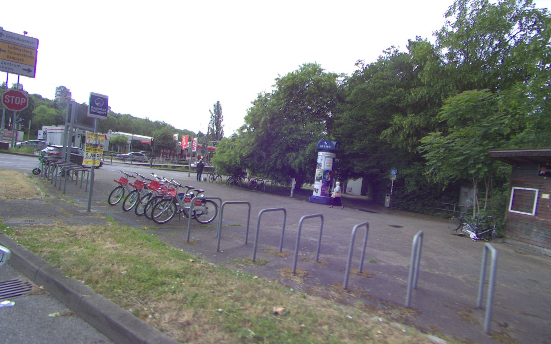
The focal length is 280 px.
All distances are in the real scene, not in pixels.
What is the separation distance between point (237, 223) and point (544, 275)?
7078mm

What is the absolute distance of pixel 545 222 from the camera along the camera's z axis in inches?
316

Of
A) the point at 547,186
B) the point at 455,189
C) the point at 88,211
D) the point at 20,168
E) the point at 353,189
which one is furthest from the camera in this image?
the point at 353,189

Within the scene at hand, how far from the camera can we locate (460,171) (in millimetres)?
10026

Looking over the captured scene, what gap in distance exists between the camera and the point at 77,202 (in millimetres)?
8970

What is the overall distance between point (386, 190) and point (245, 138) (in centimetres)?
1174

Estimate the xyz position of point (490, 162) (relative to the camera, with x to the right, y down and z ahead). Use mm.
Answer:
(6991, -537, 9284)

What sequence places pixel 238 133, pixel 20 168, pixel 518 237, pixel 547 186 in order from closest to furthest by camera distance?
1. pixel 547 186
2. pixel 518 237
3. pixel 20 168
4. pixel 238 133

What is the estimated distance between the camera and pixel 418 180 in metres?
18.5

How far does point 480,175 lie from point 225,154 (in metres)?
16.0

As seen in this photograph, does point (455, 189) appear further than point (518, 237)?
Yes

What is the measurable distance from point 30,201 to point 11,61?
8.41m

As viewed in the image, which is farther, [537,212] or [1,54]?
[1,54]

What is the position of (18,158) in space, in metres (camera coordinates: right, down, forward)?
(-20.73, -1.64, 22.75)

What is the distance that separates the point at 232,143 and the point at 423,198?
15.9m

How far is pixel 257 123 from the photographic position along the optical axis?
21710 mm

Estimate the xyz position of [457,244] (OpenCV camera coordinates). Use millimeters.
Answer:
(5360, 1854, 8388)

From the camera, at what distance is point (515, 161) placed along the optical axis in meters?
9.02

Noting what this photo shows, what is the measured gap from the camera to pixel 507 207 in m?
9.60

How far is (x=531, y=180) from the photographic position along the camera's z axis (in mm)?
8534

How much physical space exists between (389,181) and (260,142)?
32.3 feet

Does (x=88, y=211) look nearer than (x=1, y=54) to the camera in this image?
Yes

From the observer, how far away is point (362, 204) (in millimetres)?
22442
